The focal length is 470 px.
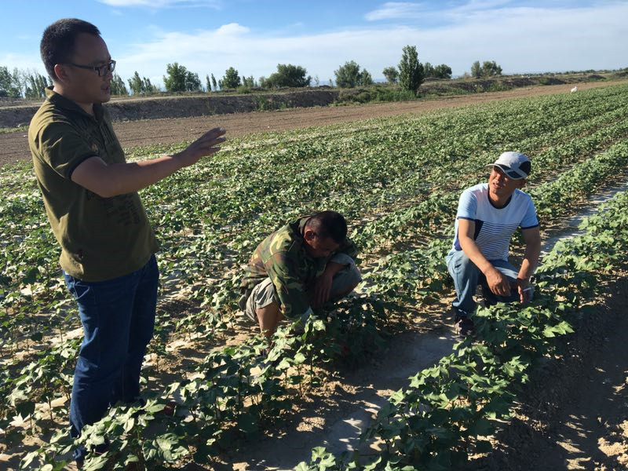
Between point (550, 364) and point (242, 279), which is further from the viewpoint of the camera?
point (242, 279)

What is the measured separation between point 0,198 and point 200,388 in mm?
9469

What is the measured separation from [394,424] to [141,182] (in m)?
1.65

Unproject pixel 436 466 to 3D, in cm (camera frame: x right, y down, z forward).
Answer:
(57, 109, 219)

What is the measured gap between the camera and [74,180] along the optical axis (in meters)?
1.92

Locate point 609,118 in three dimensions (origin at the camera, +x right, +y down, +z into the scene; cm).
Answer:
(1105, -436, 1744)

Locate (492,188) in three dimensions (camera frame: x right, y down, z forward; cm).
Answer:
(137, -36, 359)

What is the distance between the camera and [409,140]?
50.9ft

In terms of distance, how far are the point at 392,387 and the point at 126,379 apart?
1735mm

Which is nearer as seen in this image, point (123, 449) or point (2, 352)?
point (123, 449)

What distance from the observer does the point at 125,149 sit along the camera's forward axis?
58.5 ft

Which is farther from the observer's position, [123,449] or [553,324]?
[553,324]

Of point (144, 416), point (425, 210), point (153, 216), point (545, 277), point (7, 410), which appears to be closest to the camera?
point (144, 416)

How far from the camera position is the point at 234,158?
14.0 meters

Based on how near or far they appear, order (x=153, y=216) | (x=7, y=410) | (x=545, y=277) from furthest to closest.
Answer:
(x=153, y=216) > (x=545, y=277) > (x=7, y=410)

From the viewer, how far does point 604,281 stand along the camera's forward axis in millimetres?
4520

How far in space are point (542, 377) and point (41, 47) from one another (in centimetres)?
344

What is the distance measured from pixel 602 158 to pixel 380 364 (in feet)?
27.5

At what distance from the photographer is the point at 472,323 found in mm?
3797

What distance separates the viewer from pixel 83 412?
240 centimetres

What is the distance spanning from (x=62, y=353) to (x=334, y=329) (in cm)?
192

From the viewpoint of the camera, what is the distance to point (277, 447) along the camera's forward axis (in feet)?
9.05

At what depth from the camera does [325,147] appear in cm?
1508
